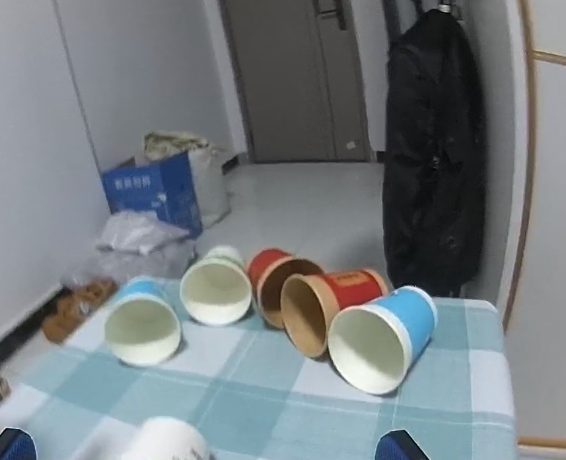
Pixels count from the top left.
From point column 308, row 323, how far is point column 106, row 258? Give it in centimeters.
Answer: 117.9cm.
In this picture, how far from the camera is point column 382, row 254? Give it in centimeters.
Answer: 146.4cm.
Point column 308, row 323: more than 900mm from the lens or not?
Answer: No.
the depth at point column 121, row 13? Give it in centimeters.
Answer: 163.6cm.
